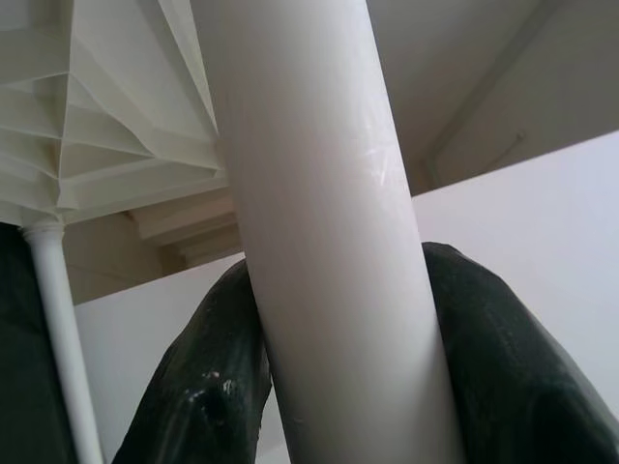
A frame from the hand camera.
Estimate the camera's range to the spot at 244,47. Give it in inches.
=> Approx. 2.6 in
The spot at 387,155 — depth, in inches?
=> Approx. 2.7 in
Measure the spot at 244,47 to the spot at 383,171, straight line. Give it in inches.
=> Approx. 1.2 in
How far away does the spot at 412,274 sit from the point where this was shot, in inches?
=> Approx. 2.6 in
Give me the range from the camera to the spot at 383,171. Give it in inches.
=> Approx. 2.6 in
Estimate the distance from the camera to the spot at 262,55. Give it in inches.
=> Approx. 2.5 in
